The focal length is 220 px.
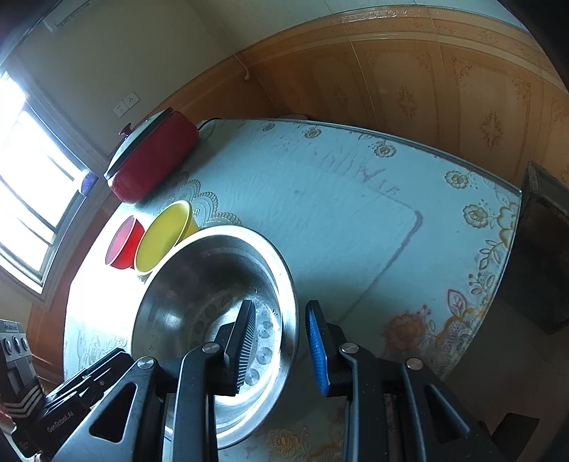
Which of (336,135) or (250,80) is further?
(250,80)

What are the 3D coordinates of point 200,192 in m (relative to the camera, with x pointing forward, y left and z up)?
(0.366, 0.144, 0.099)

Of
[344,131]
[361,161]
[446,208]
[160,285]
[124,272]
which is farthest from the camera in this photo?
[124,272]

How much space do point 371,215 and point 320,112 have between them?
125.5cm

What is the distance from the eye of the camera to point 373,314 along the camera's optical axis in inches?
5.64

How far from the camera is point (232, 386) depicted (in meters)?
0.068

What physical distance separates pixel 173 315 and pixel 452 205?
11.52 inches

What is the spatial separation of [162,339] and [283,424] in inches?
5.56

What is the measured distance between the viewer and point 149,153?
444mm

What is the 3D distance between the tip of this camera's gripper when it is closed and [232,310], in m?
0.082

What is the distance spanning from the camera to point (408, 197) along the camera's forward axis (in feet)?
0.577

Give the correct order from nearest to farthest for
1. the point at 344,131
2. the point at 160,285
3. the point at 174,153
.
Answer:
the point at 160,285, the point at 344,131, the point at 174,153

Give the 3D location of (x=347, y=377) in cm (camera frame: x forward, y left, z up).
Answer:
(6.8, -2.5, -4.8)

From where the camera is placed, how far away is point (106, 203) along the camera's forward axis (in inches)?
43.10

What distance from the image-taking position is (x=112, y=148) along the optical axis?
3.156ft

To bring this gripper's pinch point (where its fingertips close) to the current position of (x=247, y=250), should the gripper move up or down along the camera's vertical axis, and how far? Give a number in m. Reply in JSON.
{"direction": "up", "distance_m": 0.034}

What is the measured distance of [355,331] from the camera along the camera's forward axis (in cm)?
14.3

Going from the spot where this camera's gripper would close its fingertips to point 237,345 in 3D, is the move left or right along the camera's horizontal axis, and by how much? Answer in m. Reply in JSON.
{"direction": "left", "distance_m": 0.019}

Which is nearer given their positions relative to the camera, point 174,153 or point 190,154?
point 174,153

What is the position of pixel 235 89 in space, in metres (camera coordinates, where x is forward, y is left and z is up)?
(1.213, 0.307, 1.103)

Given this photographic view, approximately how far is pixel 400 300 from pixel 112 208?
1.604 meters

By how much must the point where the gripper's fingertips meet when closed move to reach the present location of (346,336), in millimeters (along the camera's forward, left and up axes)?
(15, -47, -28)

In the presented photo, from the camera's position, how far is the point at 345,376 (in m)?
0.069

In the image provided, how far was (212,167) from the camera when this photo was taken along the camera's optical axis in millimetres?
399

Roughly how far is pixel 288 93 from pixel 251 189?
1.291 m

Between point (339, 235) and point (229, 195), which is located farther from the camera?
point (229, 195)

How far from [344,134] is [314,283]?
0.217 m
